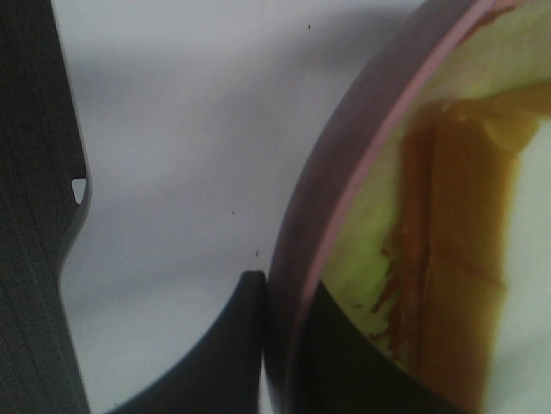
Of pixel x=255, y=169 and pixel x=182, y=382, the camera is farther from pixel x=255, y=169.
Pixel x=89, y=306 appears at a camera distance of 232 mm.
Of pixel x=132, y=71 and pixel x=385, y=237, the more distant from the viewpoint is pixel x=132, y=71.
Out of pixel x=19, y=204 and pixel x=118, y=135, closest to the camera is pixel x=118, y=135.
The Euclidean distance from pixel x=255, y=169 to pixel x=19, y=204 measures 815 mm.
